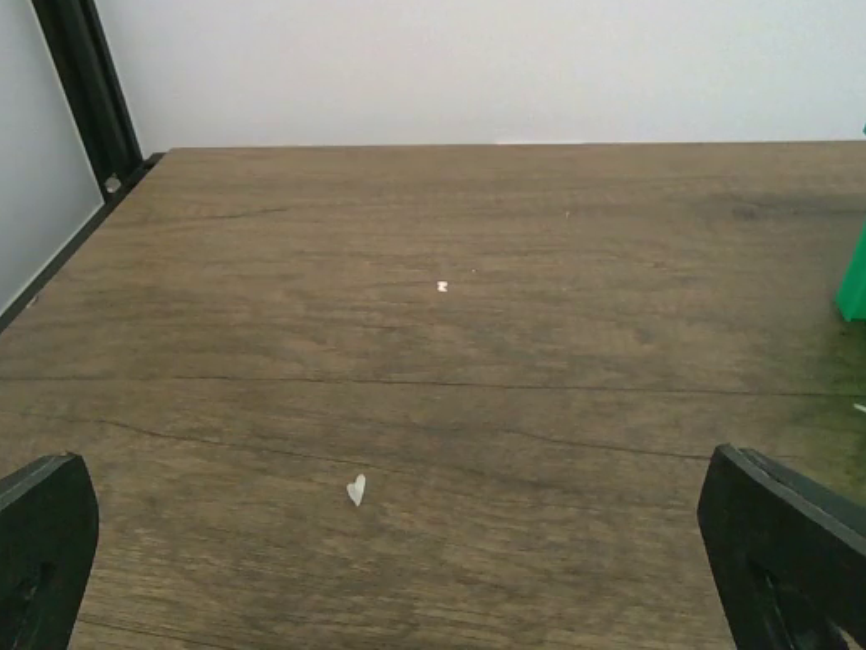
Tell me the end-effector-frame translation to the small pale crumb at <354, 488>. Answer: Left 0.6 inches, then down 4.0 inches, then forward 4.1 inches.
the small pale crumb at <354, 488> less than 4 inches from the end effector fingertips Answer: No.
